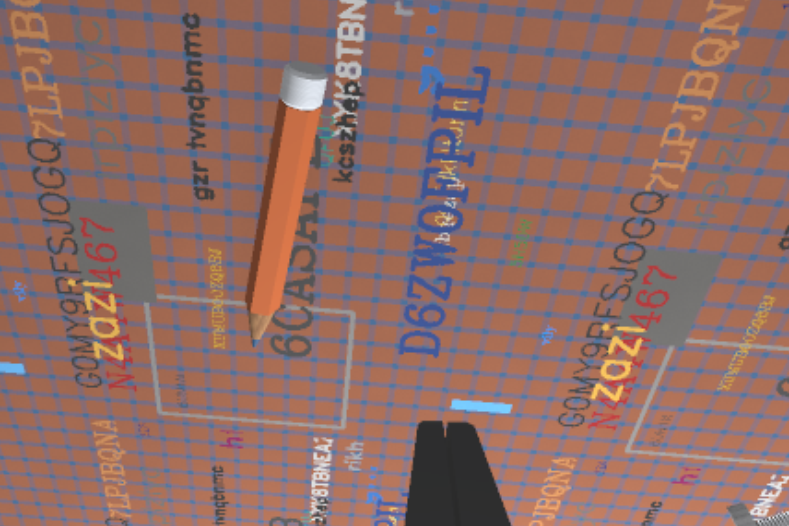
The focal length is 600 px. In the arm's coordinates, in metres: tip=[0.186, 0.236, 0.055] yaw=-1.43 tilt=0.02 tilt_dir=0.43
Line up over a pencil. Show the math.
Pencil: at (282, 191)
Where the gripper would land: (418, 180)
Error right in the picture ≈ -0.036 m
Error up in the picture ≈ 0.002 m
Picture right, in the arm's axes = (cos(yaw), sin(yaw)) = (cos(-1.43), sin(-1.43)) = (0.140, -0.990)
Picture up, in the arm's axes = (-sin(yaw), cos(yaw)) = (0.990, 0.140)
Move = error right * picture right + error up * picture up = -0.036 * (0.140, -0.990) + 0.002 * (0.990, 0.140) = (-0.003, 0.036) m
Target = tip + move = (0.186, 0.236) + (-0.003, 0.036) = (0.183, 0.272) m
Length of the move = sqrt((-0.003)^2 + 0.036^2) = 0.036 m
Lined up before moving (within 0.02 m)? 0.036 >= 0.02, so no
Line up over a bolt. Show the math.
Bolt: at (788, 523)
Where the gripper would land: (418, 180)
Error right in the picture ≈ 0.133 m
Error up in the picture ≈ -0.128 m
Picture right, in the arm's axes = (cos(yaw), sin(yaw)) = (cos(-1.43), sin(-1.43)) = (0.140, -0.990)
Picture up, in the arm's axes = (-sin(yaw), cos(yaw)) = (0.990, 0.140)
Move = error right * picture right + error up * picture up = 0.133 * (0.140, -0.990) + (-0.128) * (0.990, 0.140) = (-0.108, -0.150) m
Target = tip + move = (0.186, 0.236) + (-0.108, -0.150) = (0.078, 0.086) m
Length of the move = sqrt((-0.108)^2 + (-0.150)^2) = 0.185 m
Lined up before moving (within 0.02 m)? 0.185 >= 0.02, so no
